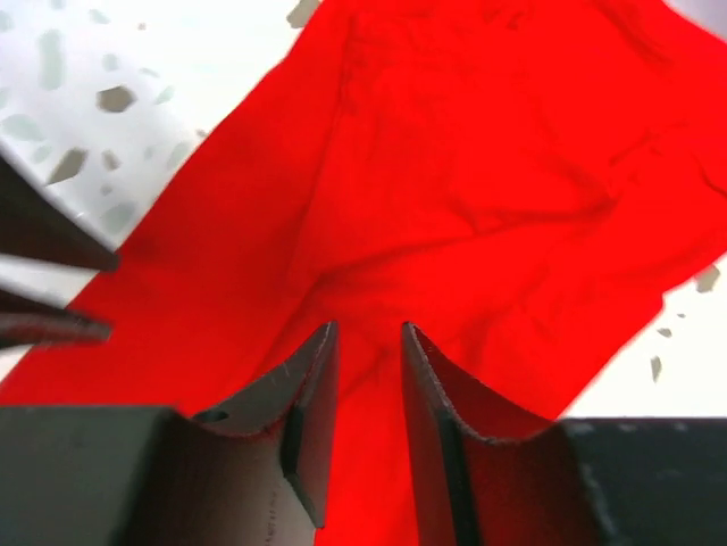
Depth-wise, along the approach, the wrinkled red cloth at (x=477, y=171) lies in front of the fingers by 5 inches.
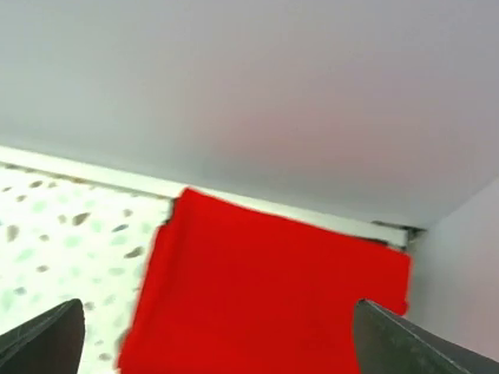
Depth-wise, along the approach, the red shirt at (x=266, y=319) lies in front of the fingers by 7 inches.
